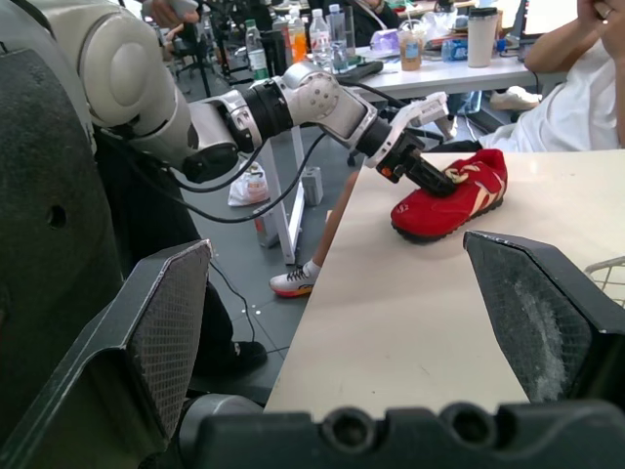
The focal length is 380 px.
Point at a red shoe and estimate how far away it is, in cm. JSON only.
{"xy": [424, 217], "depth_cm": 41.9}
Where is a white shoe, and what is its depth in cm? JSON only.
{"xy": [447, 127], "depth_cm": 47.5}
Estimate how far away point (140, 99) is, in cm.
29.3
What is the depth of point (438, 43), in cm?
135.2
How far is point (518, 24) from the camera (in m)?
1.29
